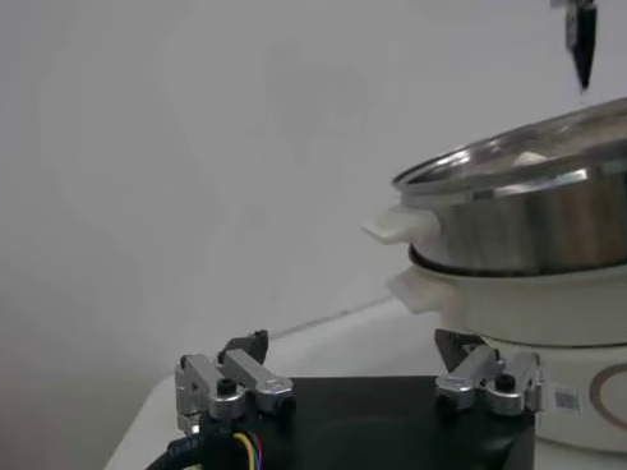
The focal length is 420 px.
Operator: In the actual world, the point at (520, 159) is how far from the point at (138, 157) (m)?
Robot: 0.52 m
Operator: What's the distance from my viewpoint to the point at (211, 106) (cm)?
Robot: 64 cm
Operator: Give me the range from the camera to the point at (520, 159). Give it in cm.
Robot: 42 cm
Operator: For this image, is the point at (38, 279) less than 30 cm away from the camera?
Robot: no
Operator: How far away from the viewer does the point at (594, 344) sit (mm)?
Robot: 261 mm
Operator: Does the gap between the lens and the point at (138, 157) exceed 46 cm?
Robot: yes
